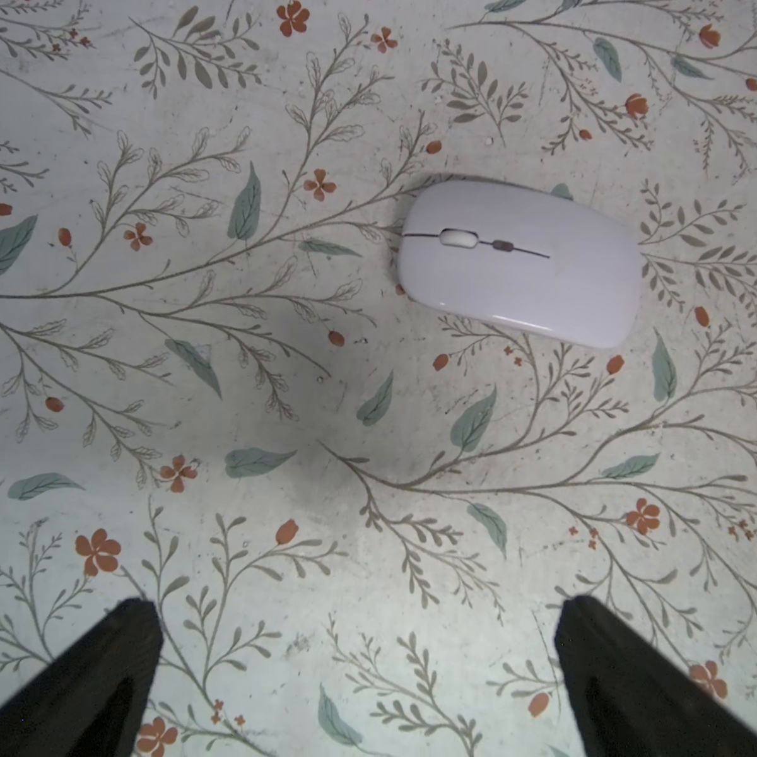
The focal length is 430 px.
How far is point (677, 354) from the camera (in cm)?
20.2
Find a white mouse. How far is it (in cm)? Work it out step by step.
Pixel: (511, 256)
Edge pixels: (403, 230), (640, 287)
Size in the image = sqrt((640 - 403)**2 + (287 - 230)**2) = 244 px
Actual size ~ 10.8 cm
Distance = focal length * actual size / size in the image = 430 * 10.8 / 244 = 19.0 cm
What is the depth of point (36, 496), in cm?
18.6
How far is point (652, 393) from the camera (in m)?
0.200
